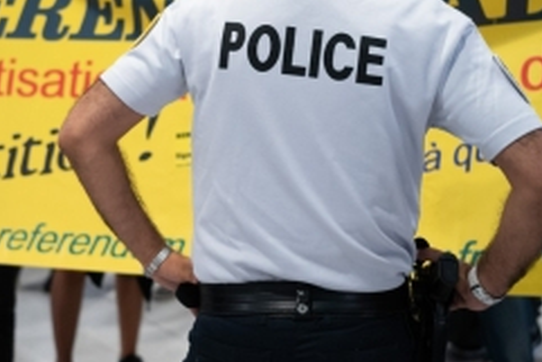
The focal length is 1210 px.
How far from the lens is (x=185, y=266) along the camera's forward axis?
93.7 inches

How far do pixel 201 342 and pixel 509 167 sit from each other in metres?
0.63

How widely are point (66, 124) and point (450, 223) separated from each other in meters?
1.62

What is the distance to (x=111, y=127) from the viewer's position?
2.23 meters

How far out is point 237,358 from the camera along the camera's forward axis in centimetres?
214

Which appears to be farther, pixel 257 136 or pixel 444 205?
pixel 444 205

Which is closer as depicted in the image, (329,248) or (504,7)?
(329,248)

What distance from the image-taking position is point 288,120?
6.87 feet

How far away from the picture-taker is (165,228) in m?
3.87

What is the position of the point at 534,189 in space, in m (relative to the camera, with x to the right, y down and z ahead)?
(0.45, 0.01, 2.13)

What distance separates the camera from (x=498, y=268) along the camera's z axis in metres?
2.28

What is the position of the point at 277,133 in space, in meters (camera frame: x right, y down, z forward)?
(0.01, -0.08, 2.10)

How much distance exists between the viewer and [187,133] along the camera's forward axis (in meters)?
3.90

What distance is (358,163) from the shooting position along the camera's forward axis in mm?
2108

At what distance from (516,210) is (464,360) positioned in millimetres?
3550

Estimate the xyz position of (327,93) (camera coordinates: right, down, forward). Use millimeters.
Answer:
(96, -151, 2077)

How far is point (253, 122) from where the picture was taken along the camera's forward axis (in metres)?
2.12

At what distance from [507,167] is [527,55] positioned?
1409mm

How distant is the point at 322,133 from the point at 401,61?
0.60 feet

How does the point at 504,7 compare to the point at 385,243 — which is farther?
the point at 504,7

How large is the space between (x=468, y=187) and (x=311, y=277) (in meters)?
1.50
